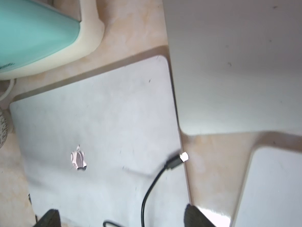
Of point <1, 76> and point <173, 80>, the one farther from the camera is point <1, 76>.
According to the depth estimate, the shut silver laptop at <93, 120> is 22 centimetres from the camera.
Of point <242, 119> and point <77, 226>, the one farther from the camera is point <77, 226>.
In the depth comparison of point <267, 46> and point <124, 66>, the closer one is point <267, 46>.
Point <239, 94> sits 17 centimetres from the camera.
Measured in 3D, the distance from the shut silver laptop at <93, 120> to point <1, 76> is 18 centimetres.
